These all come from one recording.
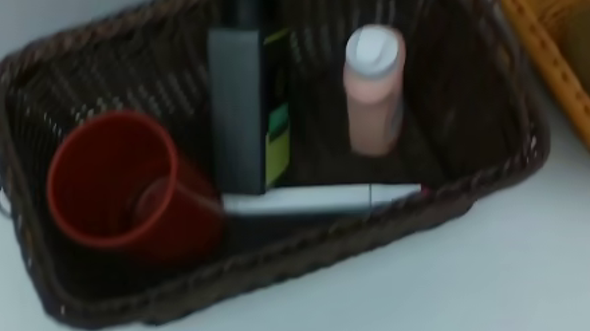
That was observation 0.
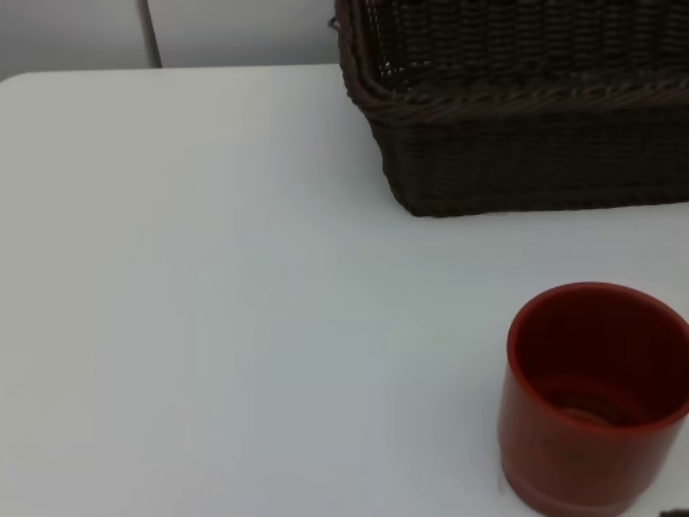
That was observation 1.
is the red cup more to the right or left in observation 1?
Right.
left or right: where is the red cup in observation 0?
Left.
